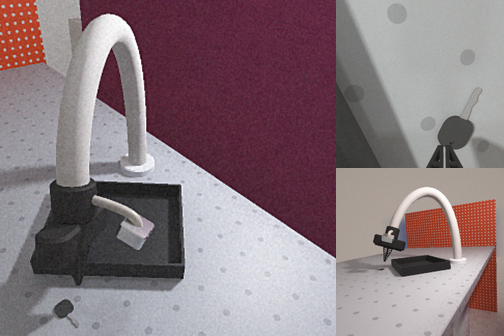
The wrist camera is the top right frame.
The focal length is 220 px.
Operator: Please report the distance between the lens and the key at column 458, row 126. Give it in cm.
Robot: 17.5 cm
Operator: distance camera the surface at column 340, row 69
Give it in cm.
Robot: 14.3 cm
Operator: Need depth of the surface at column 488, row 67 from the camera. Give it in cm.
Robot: 16.8 cm
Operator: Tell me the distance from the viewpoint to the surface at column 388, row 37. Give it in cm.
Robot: 14.3 cm
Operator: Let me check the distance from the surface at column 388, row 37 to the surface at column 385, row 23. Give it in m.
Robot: 0.009 m
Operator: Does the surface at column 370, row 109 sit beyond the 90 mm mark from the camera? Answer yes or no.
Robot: Yes
